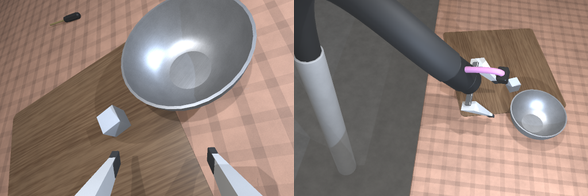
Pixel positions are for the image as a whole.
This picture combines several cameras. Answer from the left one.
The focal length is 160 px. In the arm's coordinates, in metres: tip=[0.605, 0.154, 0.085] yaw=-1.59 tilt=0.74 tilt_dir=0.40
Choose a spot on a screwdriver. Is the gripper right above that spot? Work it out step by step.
Screwdriver: at (69, 18)
Spot straight below the gripper: (173, 156)
Error right in the image ≈ -0.242 m
Error up in the image ≈ 0.333 m
Image right, in the arm's axes = (cos(yaw), sin(yaw)) = (cos(-1.59), sin(-1.59)) = (-0.019, -1.000)
Image up, in the arm's axes = (-sin(yaw), cos(yaw)) = (1.000, -0.019)
Move = error right × image right + error up × image up = -0.242 × (-0.019, -1.000) + 0.333 × (1.000, -0.019) = (0.338, 0.236) m
Target = tip + move = (0.605, 0.154) + (0.338, 0.236) = (0.943, 0.390) m
Length of the move = √(0.338² + 0.236²) = 0.412 m
Lined up (within 0.02 m)? 0.412 ≥ 0.02, so no
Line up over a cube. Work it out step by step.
Cube: at (113, 121)
Spot straight below the gripper: (173, 156)
Error right in the image ≈ -0.073 m
Error up in the image ≈ 0.050 m
Image right, in the arm's axes = (cos(yaw), sin(yaw)) = (cos(-1.59), sin(-1.59)) = (-0.019, -1.000)
Image up, in the arm's axes = (-sin(yaw), cos(yaw)) = (1.000, -0.019)
Move = error right × image right + error up × image up = -0.073 × (-0.019, -1.000) + 0.050 × (1.000, -0.019) = (0.051, 0.072) m
Target = tip + move = (0.605, 0.154) + (0.051, 0.072) = (0.656, 0.226) m
Length of the move = √(0.051² + 0.072²) = 0.088 m
Lined up already (within 0.02 m)? 0.088 ≥ 0.02, so no
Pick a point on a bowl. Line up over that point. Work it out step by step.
Bowl: at (189, 50)
Spot straight below the gripper: (173, 156)
Error right in the image ≈ 0.035 m
Error up in the image ≈ 0.149 m
Image right, in the arm's axes = (cos(yaw), sin(yaw)) = (cos(-1.59), sin(-1.59)) = (-0.019, -1.000)
Image up, in the arm's axes = (-sin(yaw), cos(yaw)) = (1.000, -0.019)
Move = error right × image right + error up × image up = 0.035 × (-0.019, -1.000) + 0.149 × (1.000, -0.019) = (0.148, -0.038) m
Target = tip + move = (0.605, 0.154) + (0.148, -0.038) = (0.753, 0.116) m
Length of the move = √(0.148² + (-0.038)²) = 0.153 m
Lined up already (within 0.02 m)? 0.153 ≥ 0.02, so no
